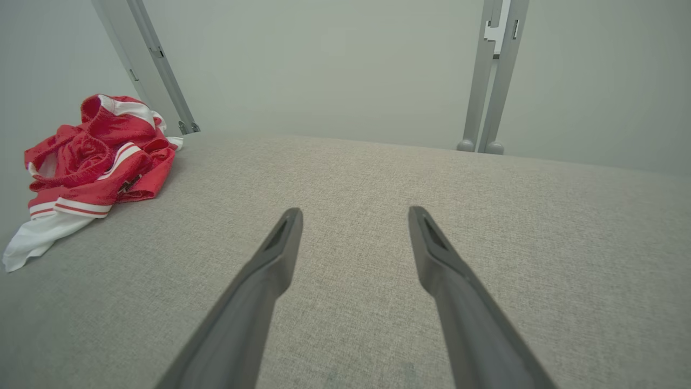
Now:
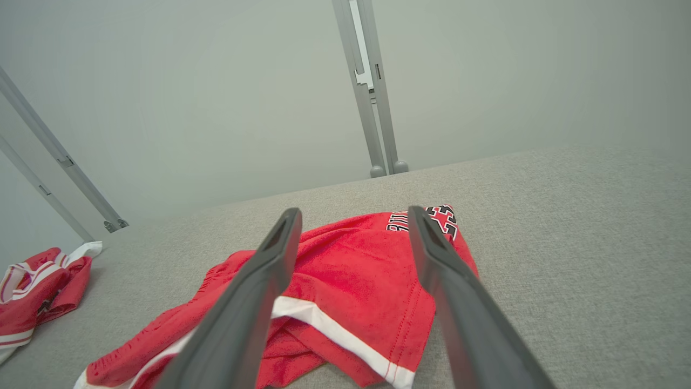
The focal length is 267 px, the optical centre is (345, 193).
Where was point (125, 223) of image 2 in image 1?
[197, 128]
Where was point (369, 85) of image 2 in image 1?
[497, 47]
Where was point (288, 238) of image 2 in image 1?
on the gripper
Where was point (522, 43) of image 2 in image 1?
out of view
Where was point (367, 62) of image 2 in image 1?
[505, 15]
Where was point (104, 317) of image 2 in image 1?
[183, 216]
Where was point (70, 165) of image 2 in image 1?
[160, 57]
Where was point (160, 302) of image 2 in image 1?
[242, 218]
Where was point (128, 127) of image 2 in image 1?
[222, 30]
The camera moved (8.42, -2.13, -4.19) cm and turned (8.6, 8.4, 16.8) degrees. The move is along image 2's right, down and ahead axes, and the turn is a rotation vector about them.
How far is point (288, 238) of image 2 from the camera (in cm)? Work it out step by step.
In image 1: it moves with the camera, so can't triangulate
Depth by eye ~ 9.0 cm
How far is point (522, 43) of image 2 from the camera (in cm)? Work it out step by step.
In image 1: out of view, so can't triangulate
Depth by eye ~ 58.1 cm
